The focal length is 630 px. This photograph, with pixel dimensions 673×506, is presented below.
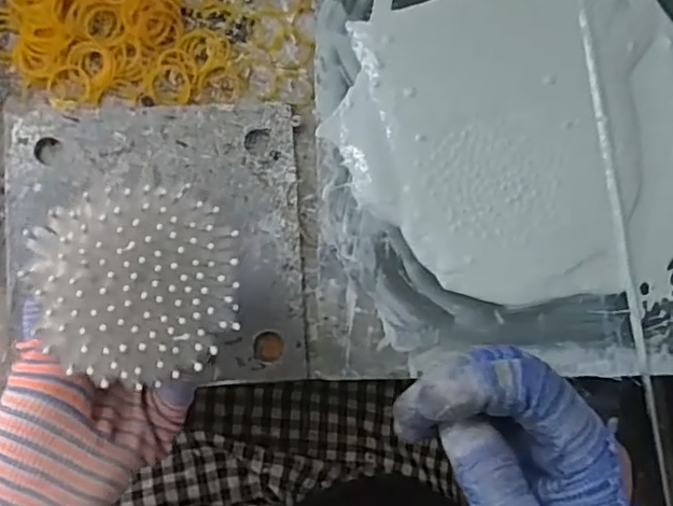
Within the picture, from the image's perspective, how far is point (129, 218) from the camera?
255mm

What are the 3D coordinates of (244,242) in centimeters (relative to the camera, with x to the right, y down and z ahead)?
(-6.2, -0.7, 43.1)

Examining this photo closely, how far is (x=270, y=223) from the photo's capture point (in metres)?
0.434

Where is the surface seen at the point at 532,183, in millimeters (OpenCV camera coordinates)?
(139, -49, 450)

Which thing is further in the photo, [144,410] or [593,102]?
[593,102]

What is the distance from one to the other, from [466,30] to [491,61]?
29mm

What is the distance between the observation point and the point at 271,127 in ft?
1.447

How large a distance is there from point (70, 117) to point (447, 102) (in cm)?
26.0

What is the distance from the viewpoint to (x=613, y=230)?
0.449m

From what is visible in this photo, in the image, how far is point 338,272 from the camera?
0.435 meters

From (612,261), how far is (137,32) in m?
0.369

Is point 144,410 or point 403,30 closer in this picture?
point 144,410

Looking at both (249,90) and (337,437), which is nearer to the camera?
(249,90)

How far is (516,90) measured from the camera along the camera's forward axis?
1.488 ft

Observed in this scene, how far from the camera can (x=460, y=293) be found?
440mm

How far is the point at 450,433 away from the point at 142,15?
34.8 centimetres

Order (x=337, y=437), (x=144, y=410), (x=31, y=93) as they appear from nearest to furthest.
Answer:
1. (x=144, y=410)
2. (x=31, y=93)
3. (x=337, y=437)

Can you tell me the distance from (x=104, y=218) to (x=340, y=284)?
0.207 m

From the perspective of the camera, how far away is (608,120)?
1.490 feet

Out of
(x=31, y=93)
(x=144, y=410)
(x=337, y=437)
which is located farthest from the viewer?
(x=337, y=437)

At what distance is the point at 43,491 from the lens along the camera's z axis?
0.281 meters

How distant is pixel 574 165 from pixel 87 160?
0.338 meters

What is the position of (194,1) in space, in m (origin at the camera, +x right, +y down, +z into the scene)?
(-0.101, -0.178, 0.452)
